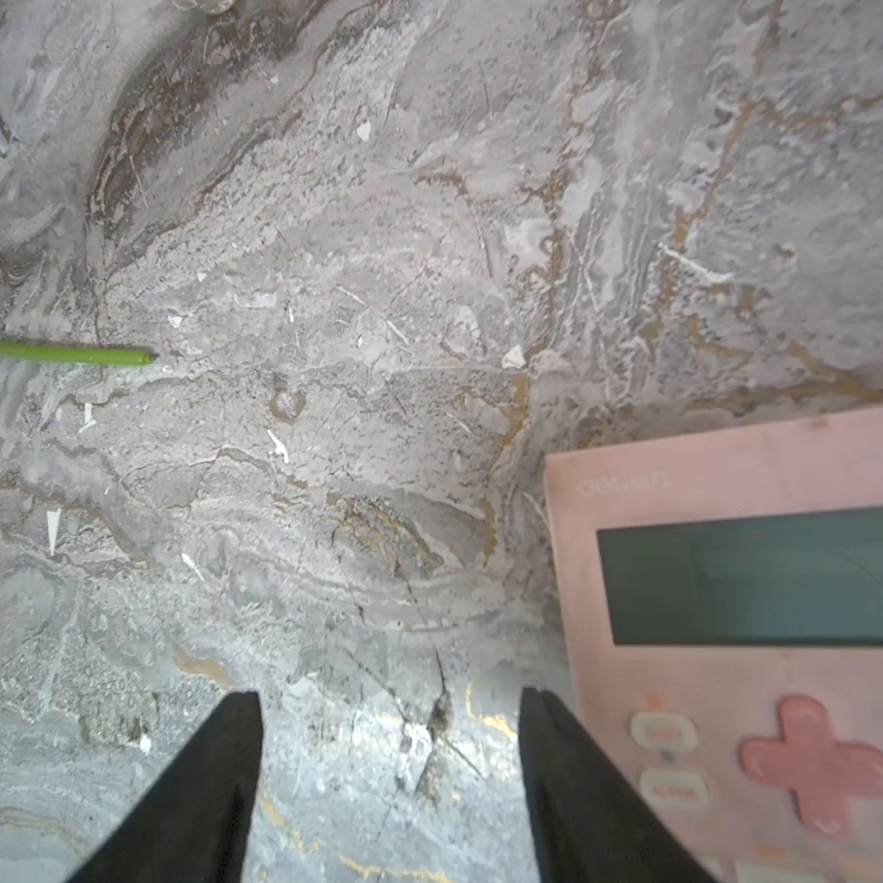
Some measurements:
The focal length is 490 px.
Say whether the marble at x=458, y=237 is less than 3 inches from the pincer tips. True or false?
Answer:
false
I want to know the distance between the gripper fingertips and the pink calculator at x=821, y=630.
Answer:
3.2 inches
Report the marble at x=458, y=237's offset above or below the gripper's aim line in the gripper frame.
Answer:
2.8 inches up
